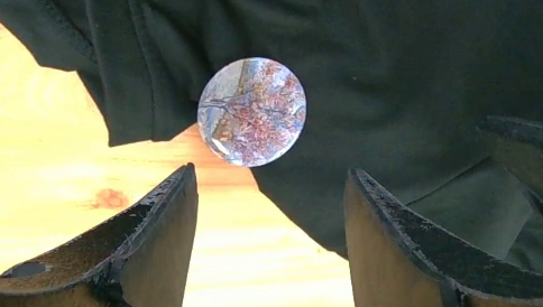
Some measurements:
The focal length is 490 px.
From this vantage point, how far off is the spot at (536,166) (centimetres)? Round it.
15 centimetres
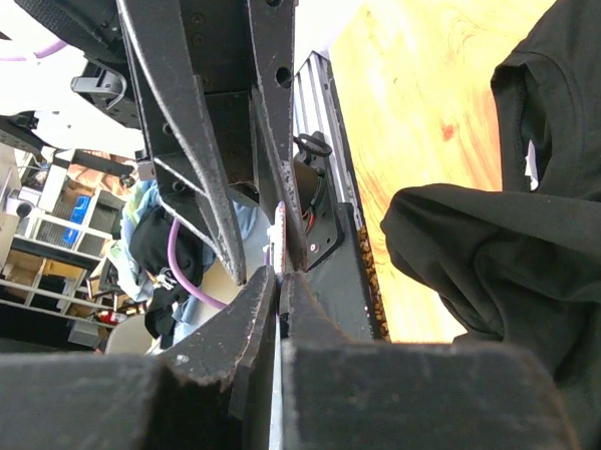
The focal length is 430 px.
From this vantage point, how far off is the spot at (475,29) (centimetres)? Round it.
39 centimetres
